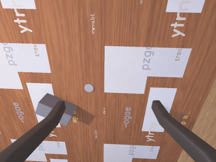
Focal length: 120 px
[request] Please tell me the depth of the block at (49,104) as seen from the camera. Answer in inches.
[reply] 9.9 inches
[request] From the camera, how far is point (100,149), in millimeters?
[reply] 359 millimeters
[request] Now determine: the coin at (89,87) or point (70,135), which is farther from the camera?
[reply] Point (70,135)
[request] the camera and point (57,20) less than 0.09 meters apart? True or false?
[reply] False
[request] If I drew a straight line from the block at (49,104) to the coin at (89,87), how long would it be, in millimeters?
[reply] 89 millimeters
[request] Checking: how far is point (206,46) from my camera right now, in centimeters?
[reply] 22.0 centimeters
